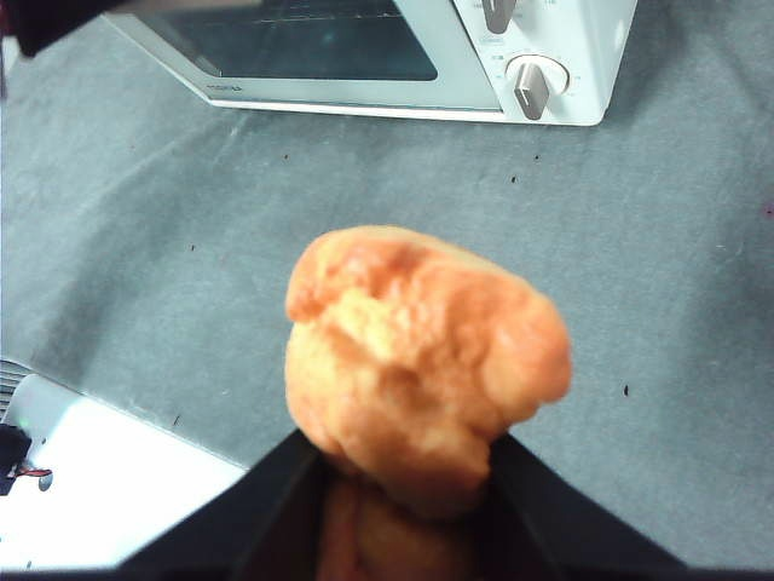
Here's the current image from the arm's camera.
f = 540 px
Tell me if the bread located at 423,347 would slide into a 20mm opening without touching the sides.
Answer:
No.
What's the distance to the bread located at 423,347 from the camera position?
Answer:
8.5cm.
